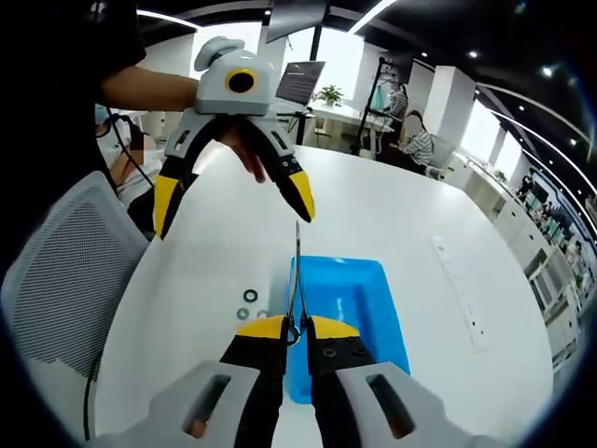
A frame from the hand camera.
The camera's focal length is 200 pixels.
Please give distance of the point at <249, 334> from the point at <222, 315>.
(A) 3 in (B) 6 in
(B)
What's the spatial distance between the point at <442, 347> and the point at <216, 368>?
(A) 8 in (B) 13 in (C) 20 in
(B)
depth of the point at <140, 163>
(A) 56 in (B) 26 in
(B)
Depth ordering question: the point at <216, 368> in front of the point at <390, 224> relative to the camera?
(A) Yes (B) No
(A)
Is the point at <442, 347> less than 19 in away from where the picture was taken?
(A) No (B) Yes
(B)
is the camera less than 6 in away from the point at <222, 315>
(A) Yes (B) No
(B)
